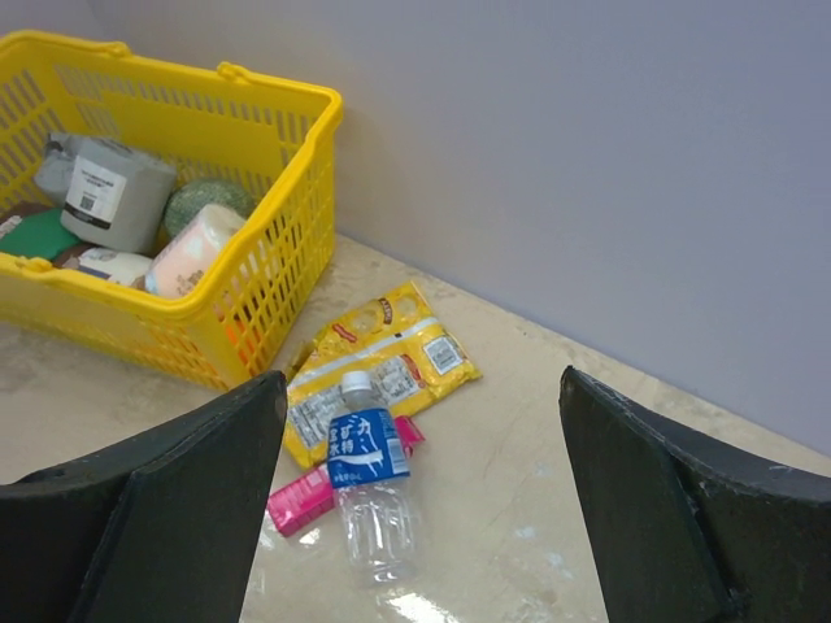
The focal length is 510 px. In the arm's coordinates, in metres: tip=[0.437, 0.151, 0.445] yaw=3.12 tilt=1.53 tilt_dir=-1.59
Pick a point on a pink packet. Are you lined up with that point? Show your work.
Pink packet: pixel (295, 505)
Where the gripper would land if it went straight down: (418, 609)
Gap right in the picture ≈ -0.124 m
Gap up in the picture ≈ 0.086 m
Picture right, in the arm's axes = (cos(yaw), sin(yaw)) = (cos(3.12), sin(3.12)) = (-1.000, 0.022)
Picture up, in the arm's axes = (-sin(yaw), cos(yaw)) = (-0.022, -1.000)
Move = gap right × picture right + gap up × picture up = -0.124 × (-1.000, 0.022) + 0.086 × (-0.022, -1.000) = (0.122, -0.089) m
Target = tip + move = (0.437, 0.151) + (0.122, -0.089) = (0.559, 0.062) m
Distance to move = √(0.122² + (-0.089)²) = 0.151 m
Lined up (within 0.02 m)? 0.151 ≥ 0.02, so no
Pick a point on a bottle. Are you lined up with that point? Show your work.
Bottle: pixel (368, 461)
Where the gripper would land if it went straight down: (418, 609)
Gap right in the picture ≈ -0.049 m
Gap up in the picture ≈ 0.114 m
Picture right, in the arm's axes = (cos(yaw), sin(yaw)) = (cos(3.12), sin(3.12)) = (-1.000, 0.022)
Picture up, in the arm's axes = (-sin(yaw), cos(yaw)) = (-0.022, -1.000)
Move = gap right × picture right + gap up × picture up = -0.049 × (-1.000, 0.022) + 0.114 × (-0.022, -1.000) = (0.046, -0.115) m
Target = tip + move = (0.437, 0.151) + (0.046, -0.115) = (0.483, 0.036) m
Distance to move = √(0.046² + (-0.115)²) = 0.124 m
Lined up (within 0.02 m)? 0.124 ≥ 0.02, so no
